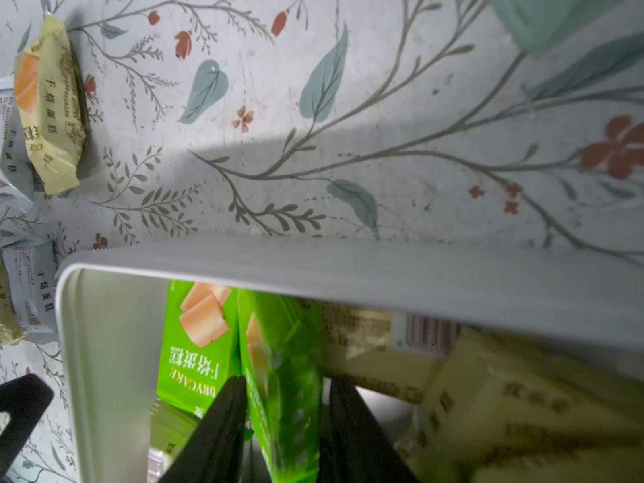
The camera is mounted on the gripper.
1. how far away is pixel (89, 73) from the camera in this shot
~5.9 in
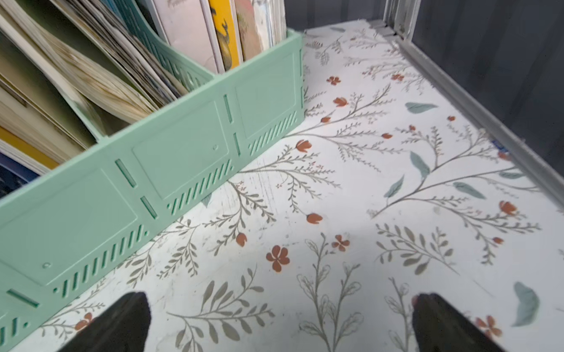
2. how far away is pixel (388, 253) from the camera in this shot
~8.1 in
